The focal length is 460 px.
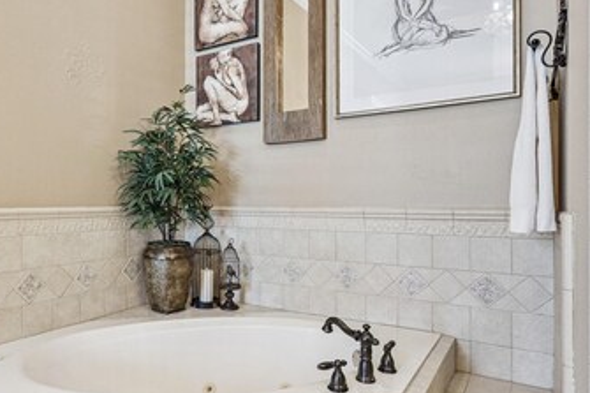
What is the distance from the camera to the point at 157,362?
1.95m

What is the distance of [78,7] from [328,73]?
1.26 metres

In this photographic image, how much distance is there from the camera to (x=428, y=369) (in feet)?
5.52

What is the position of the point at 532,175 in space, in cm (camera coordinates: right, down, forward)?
(77, -6, 166)

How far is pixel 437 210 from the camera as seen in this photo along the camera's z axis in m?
2.16

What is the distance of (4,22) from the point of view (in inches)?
70.7

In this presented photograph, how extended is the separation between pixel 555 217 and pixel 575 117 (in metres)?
0.51

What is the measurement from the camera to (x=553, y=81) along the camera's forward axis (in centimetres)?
176

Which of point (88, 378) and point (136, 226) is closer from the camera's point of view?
point (88, 378)

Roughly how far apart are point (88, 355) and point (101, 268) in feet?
1.63

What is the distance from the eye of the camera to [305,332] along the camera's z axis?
6.83 ft

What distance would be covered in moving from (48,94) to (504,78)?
1.95 metres

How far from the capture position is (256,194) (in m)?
2.58

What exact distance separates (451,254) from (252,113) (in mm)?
1241

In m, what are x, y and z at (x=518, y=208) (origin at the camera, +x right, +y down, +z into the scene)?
(0.73, 0.05, 1.67)

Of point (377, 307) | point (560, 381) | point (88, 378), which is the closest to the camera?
point (560, 381)

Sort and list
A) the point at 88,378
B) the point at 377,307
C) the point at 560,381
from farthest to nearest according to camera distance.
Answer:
the point at 377,307 → the point at 88,378 → the point at 560,381

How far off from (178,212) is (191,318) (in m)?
0.57

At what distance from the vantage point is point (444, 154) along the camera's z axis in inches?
85.3

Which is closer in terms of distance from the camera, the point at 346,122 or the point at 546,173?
the point at 546,173

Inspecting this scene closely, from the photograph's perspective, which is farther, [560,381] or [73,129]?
[73,129]

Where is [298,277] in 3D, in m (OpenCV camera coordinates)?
(0.00, 0.43, 2.43)

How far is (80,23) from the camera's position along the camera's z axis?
83.9 inches
